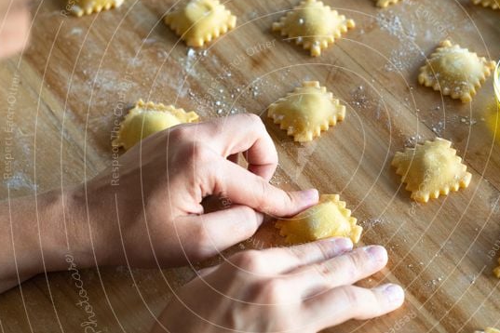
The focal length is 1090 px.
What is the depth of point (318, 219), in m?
0.653
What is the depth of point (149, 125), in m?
0.692
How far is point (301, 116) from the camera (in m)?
0.696
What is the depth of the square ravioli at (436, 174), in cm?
67.2
